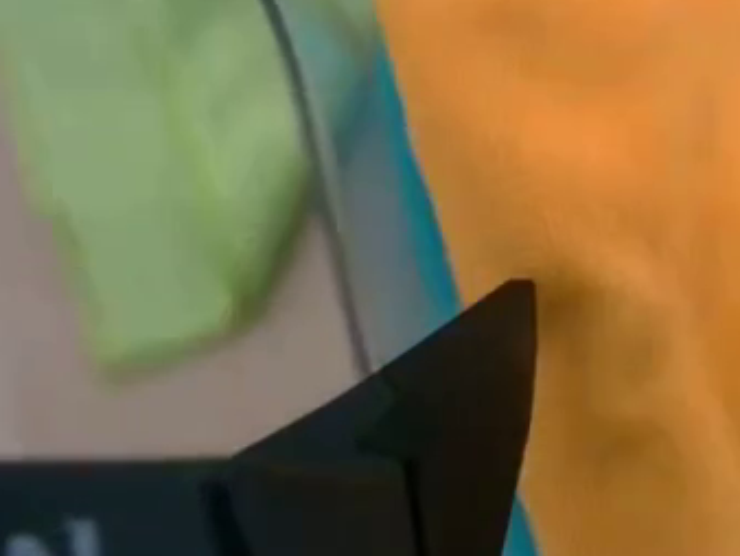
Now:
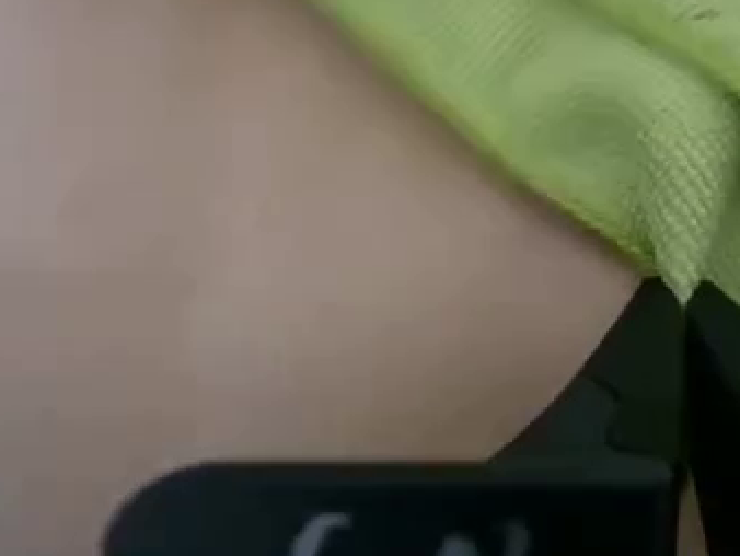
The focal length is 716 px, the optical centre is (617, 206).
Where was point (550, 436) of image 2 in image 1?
on the gripper
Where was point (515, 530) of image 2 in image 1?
on the gripper
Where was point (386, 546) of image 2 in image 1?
on the gripper
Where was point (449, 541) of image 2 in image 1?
on the gripper
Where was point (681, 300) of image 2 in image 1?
on the gripper
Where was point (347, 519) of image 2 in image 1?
on the gripper
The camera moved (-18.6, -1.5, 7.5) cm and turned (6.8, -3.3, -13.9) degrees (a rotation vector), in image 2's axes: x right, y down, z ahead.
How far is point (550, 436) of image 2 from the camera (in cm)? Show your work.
Match in image 1: it moves with the camera, so can't triangulate
Estimated depth ≈ 6.4 cm
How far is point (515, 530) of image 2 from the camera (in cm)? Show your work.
Match in image 1: it moves with the camera, so can't triangulate
Estimated depth ≈ 3.5 cm
